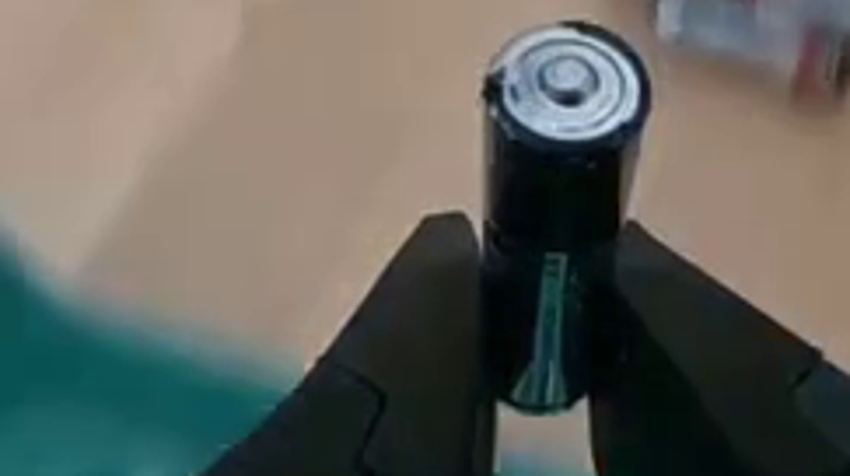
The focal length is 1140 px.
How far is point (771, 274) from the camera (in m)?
0.264
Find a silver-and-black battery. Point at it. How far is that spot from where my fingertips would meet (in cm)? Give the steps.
Where the fingertips would meet: pixel (531, 278), depth ≈ 11.0 cm
Silver-and-black battery: pixel (568, 82), depth ≈ 8.4 cm
Ahead = object depth - fingertip depth = 8.4 - 11.0 = -2.6 cm
Right of the fingertips ≈ 0.0 cm
Down from the fingertips ≈ -1.9 cm
Straight-line distance = sqrt(ahead^2 + right^2 + down^2) = sqrt((-2.6)^2 + 0.0^2 + (-1.9)^2) = 3.2 cm
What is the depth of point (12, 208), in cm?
25.8
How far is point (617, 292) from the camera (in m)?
0.087
